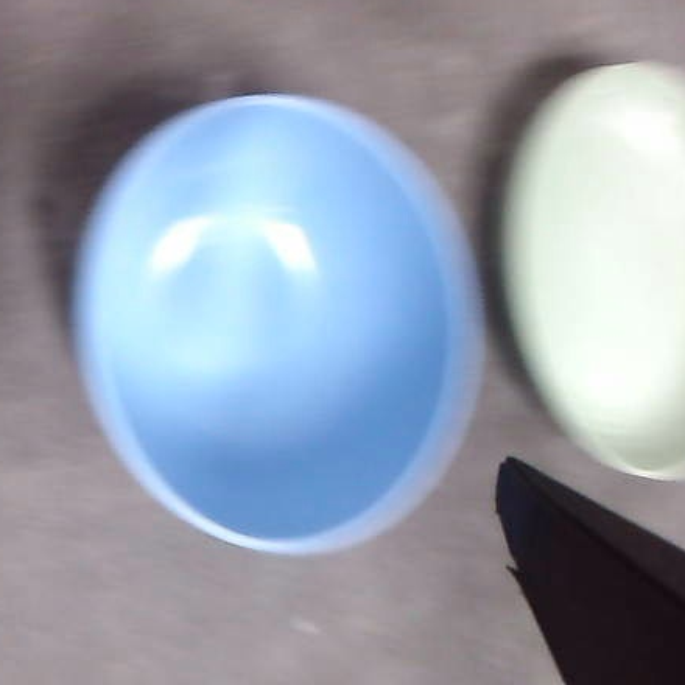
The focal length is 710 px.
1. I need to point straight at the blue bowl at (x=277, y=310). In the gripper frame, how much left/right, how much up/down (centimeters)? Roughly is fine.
1 centimeter to the right, then 2 centimeters down
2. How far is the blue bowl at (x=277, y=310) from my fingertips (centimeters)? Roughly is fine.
15 centimeters
